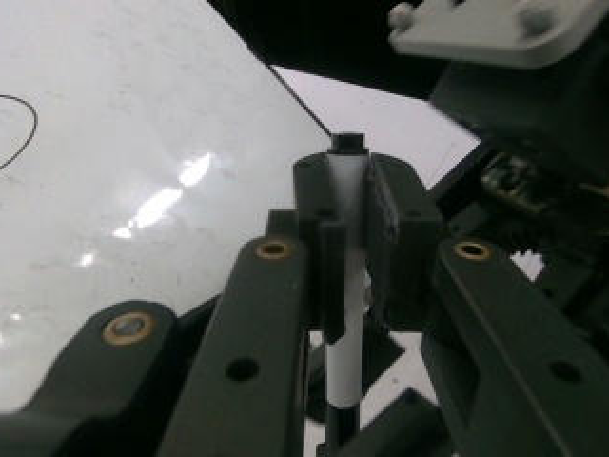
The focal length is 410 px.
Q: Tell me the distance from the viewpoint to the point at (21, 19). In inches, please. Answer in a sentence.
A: The range from the camera to the point at (21, 19) is 7.9 in.
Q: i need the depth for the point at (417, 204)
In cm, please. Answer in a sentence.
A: The point at (417, 204) lies at roughly 8.5 cm from the camera.
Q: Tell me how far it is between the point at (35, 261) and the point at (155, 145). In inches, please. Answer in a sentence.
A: The actual distance between the point at (35, 261) and the point at (155, 145) is close to 3.1 in.
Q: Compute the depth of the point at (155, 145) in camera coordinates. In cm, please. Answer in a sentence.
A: The distance between the lens and the point at (155, 145) is 21.4 cm.
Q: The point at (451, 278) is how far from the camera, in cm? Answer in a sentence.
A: The point at (451, 278) lies at roughly 7.1 cm from the camera.
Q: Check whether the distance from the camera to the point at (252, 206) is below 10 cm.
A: Nope
